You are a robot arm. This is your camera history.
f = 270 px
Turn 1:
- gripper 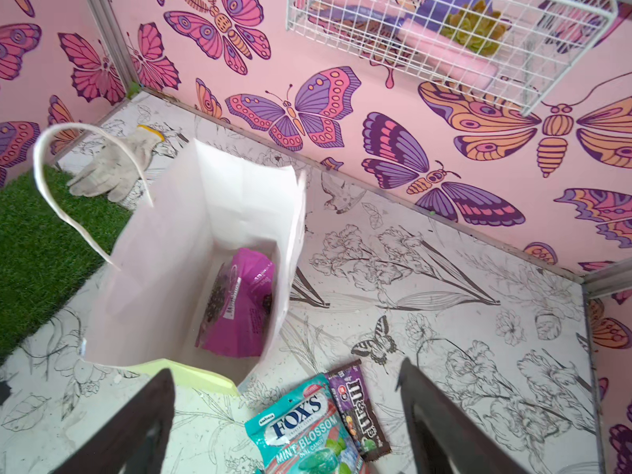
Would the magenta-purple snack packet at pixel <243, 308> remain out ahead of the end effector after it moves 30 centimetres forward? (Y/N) N.
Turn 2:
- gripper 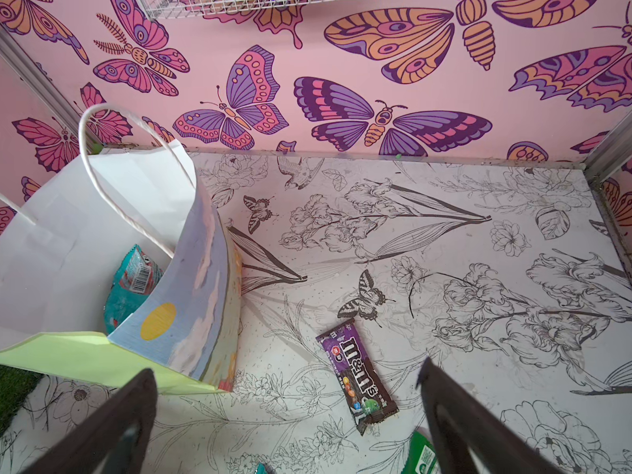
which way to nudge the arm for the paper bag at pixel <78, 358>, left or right Left.
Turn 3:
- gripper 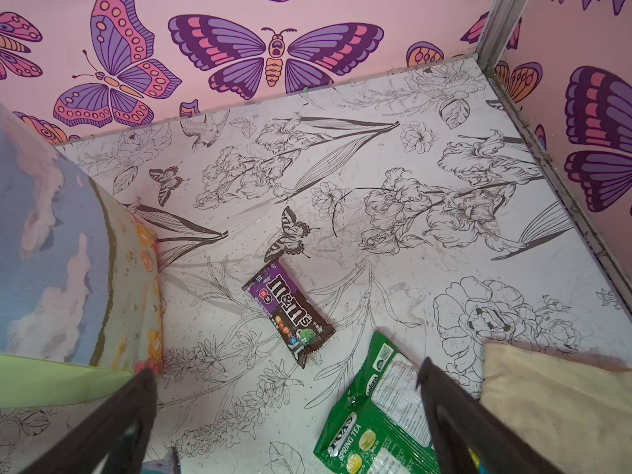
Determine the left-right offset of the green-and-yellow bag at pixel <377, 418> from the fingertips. 8.8 centimetres to the right.
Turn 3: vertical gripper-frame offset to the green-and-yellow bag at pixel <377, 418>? 18.2 centimetres down.
